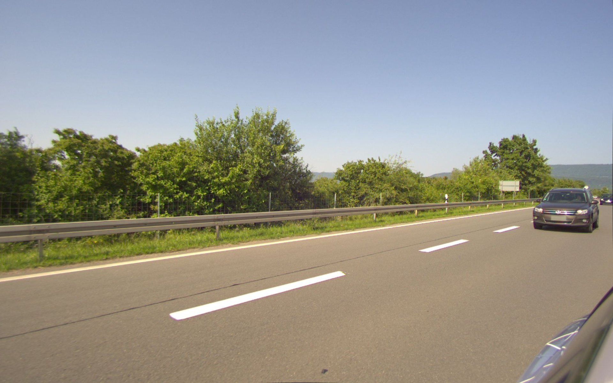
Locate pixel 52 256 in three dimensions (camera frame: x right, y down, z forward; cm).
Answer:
(-534, 141, 676)

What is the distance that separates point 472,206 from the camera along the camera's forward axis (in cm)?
2704

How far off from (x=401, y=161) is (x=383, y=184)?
6.76ft

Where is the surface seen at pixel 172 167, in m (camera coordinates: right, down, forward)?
(-4.36, -0.68, 10.66)

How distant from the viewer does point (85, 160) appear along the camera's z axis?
921cm

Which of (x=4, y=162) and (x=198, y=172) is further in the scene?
(x=198, y=172)

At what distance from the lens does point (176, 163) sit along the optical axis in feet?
34.2

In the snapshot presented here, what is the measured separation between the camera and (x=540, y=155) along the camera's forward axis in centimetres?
4164

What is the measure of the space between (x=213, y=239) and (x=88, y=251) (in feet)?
9.85

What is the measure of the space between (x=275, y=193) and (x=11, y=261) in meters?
8.41

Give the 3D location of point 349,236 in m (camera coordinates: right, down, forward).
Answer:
(1.58, 1.57, 10.73)

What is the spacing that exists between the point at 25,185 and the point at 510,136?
53.8 meters

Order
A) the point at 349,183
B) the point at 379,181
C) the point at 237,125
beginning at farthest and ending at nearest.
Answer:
1. the point at 349,183
2. the point at 379,181
3. the point at 237,125

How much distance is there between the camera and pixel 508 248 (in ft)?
27.2

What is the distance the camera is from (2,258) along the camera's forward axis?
20.7ft

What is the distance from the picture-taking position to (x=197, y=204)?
1056 centimetres

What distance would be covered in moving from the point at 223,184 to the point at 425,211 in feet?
44.7

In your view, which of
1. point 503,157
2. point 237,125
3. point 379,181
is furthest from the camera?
point 503,157

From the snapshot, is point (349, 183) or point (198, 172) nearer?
point (198, 172)

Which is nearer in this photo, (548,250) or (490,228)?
(548,250)

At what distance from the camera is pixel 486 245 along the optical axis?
866 cm

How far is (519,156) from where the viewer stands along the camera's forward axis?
42.2 metres

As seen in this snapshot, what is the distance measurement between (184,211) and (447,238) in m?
8.51
